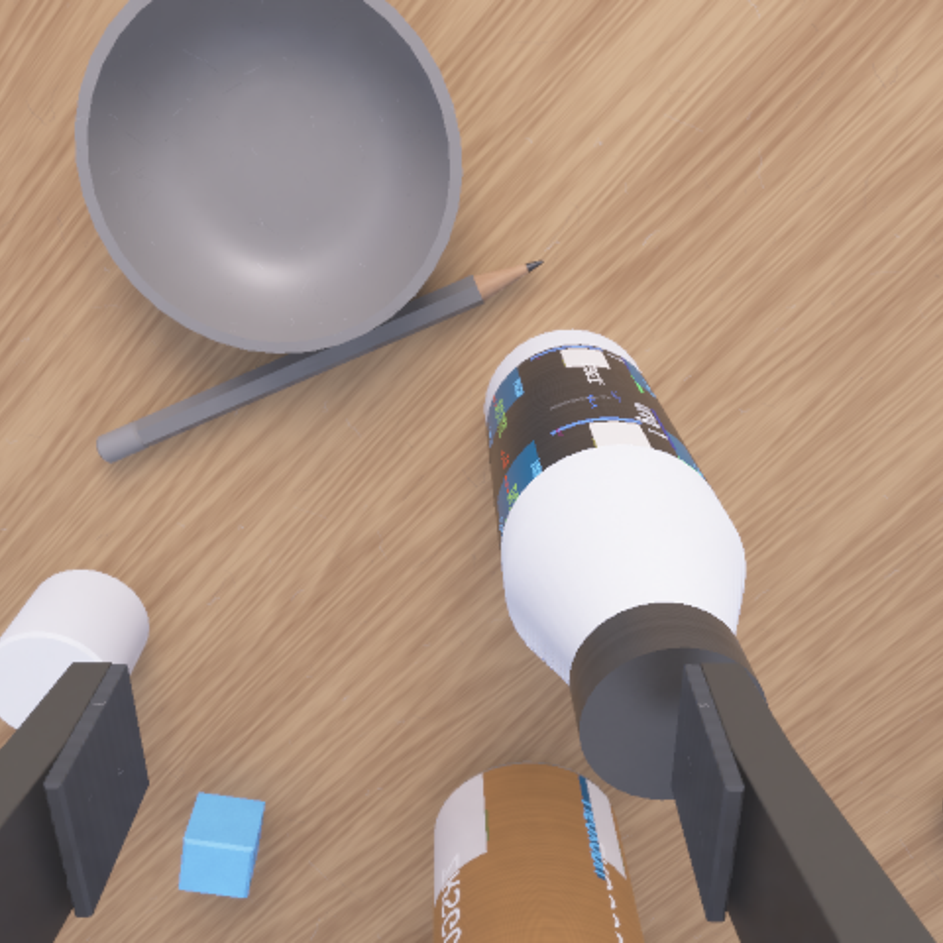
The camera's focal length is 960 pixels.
**Question:** What move do the gripper fingers need, in their own frame, to reach the spot at column 666, row 279 (mm)?
**Answer:** right 64 mm, up 30 mm, forward 155 mm

**Question:** Going 200 mm along the direction the fingers point: short of the cylinder @ column 59, row 637 still? Reply YES or NO.
**Answer:** NO

**Question:** What vertical offset, in the gripper frame, lies between the cube and the gripper's approach axis (mm)?
**Answer:** down 155 mm

**Question:** remaining TCP advance to the bowl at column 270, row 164 (mm)?
**Answer:** around 148 mm

**Question:** Tell me the up/down offset of the bowl relative to the end effector's line of sight in the wrist image. (Unit: mm)
**Answer:** up 62 mm

**Question:** how far r the fingers from the pencil
(Unit: mm)
**Answer:** around 149 mm

**Question:** How much should the end effector move right or left, up or down, and forward or back to get to the bottle (mm)?
**Answer:** right 34 mm, up 10 mm, forward 38 mm

